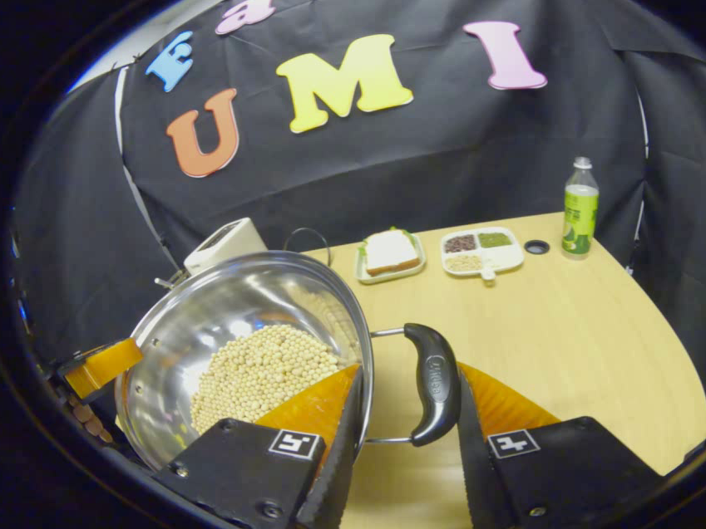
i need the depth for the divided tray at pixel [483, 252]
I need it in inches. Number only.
19.4
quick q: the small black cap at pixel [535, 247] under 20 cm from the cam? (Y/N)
N
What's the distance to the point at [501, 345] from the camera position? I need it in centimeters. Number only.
31.2
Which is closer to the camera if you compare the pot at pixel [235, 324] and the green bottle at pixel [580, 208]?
pot
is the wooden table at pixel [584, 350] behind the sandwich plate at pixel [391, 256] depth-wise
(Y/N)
N
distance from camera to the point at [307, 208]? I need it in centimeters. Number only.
84.3
